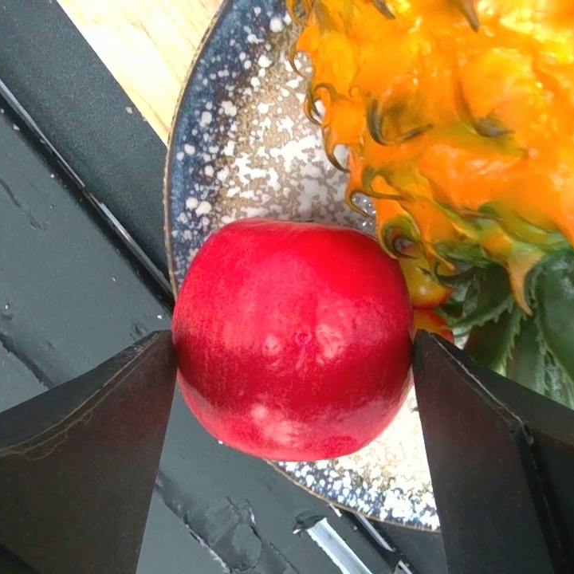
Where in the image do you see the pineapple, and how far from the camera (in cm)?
<508, 108>, 9.2 cm
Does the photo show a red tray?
No
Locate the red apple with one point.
<292, 323>
